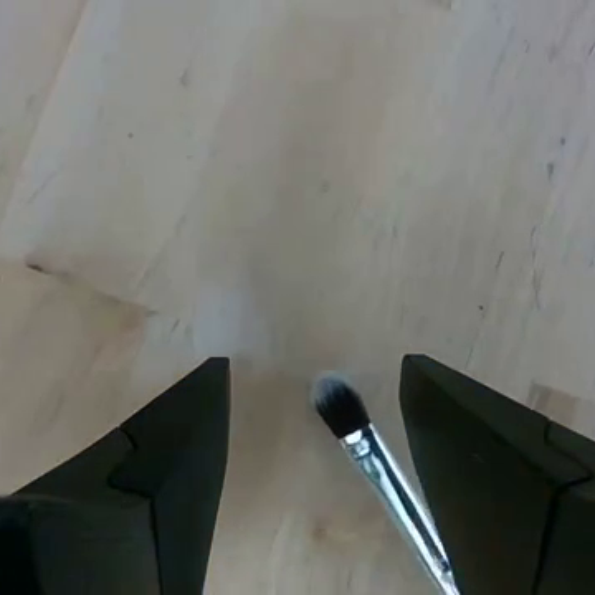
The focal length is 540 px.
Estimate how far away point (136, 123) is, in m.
0.131
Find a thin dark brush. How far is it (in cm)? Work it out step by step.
Location: (336, 399)
Edges: (324, 374), (352, 432)
Apparent size = sqrt((352 - 324)**2 + (432 - 374)**2) = 64 px
True size ~ 1.4 cm
Depth = focal length * true size / apparent size = 540 * 1.4 / 64 = 11.8 cm
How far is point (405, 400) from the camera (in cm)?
10.4
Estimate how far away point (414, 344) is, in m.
0.123
